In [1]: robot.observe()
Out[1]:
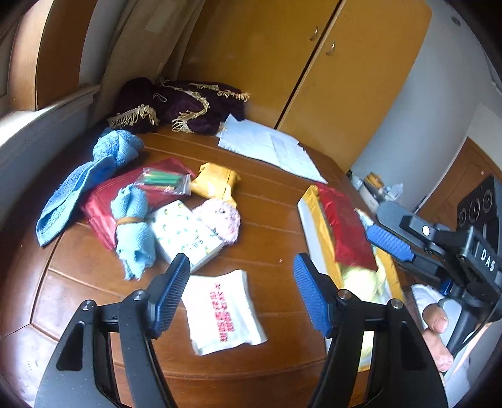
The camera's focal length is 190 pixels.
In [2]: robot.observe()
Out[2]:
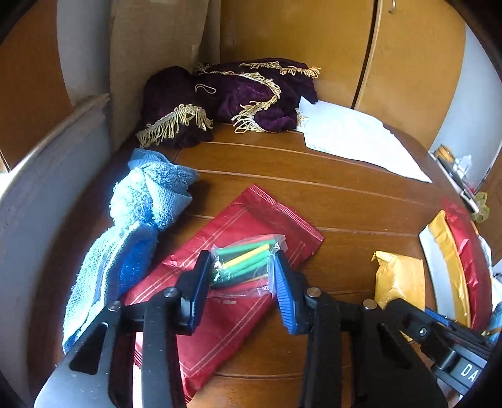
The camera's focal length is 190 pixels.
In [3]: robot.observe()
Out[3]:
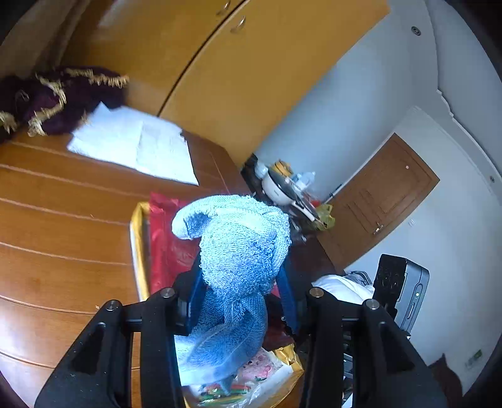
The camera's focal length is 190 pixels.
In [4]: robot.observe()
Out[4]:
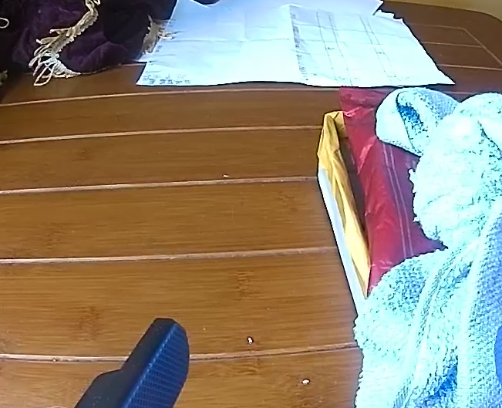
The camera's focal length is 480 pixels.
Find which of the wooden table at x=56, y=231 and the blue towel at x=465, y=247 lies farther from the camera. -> wooden table
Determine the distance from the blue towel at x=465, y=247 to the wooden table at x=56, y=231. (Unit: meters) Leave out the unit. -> 0.233
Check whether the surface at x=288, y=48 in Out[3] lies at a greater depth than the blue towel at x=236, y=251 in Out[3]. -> Yep.
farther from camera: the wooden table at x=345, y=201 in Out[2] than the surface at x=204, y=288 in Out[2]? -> Yep.
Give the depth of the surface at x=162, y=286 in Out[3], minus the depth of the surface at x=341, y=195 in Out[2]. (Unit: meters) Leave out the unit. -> -0.044
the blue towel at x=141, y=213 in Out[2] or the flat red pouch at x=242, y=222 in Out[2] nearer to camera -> blue towel
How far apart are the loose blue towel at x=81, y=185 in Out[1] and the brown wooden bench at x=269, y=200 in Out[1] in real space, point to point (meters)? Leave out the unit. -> 0.282
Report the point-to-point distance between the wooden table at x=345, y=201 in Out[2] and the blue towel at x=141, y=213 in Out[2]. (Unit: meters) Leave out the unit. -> 0.208
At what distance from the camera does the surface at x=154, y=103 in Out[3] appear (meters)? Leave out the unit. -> 0.510
